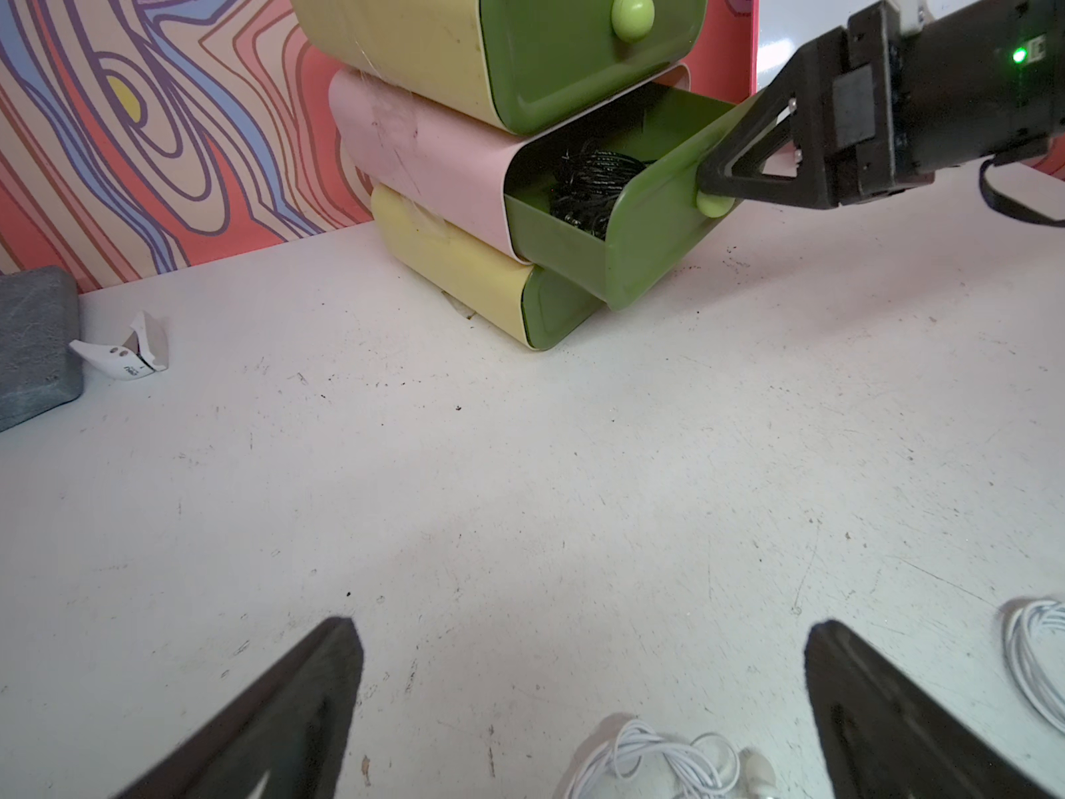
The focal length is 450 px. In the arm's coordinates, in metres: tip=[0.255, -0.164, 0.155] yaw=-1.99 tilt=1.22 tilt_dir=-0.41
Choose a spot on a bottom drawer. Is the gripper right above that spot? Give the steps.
Bottom drawer: at (512, 292)
Where the gripper would land: (601, 746)
Offset right in the image ≈ -0.056 m
Offset up in the image ≈ 0.230 m
Image right, in the arm's axes = (cos(yaw), sin(yaw)) = (cos(-1.99), sin(-1.99)) = (-0.407, -0.913)
Image up, in the arm's axes = (-sin(yaw), cos(yaw)) = (0.913, -0.407)
Move = offset right * image right + offset up * image up = -0.056 * (-0.407, -0.913) + 0.230 * (0.913, -0.407) = (0.233, -0.042) m
Goal = tip + move = (0.255, -0.164) + (0.233, -0.042) = (0.488, -0.206) m
Length of the move = sqrt(0.233^2 + (-0.042)^2) = 0.237 m
Lined up (within 0.02 m)? 0.237 >= 0.02, so no
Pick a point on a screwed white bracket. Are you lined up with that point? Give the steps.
Screwed white bracket: at (135, 359)
Where the gripper would land: (601, 746)
Offset right in the image ≈ -0.353 m
Offset up in the image ≈ 0.222 m
Image right, in the arm's axes = (cos(yaw), sin(yaw)) = (cos(-1.99), sin(-1.99)) = (-0.407, -0.913)
Image up, in the arm's axes = (-sin(yaw), cos(yaw)) = (0.913, -0.407)
Move = offset right * image right + offset up * image up = -0.353 * (-0.407, -0.913) + 0.222 * (0.913, -0.407) = (0.346, 0.232) m
Goal = tip + move = (0.255, -0.164) + (0.346, 0.232) = (0.601, 0.068) m
Length of the move = sqrt(0.346^2 + 0.232^2) = 0.417 m
Lined up (within 0.02 m)? 0.417 >= 0.02, so no
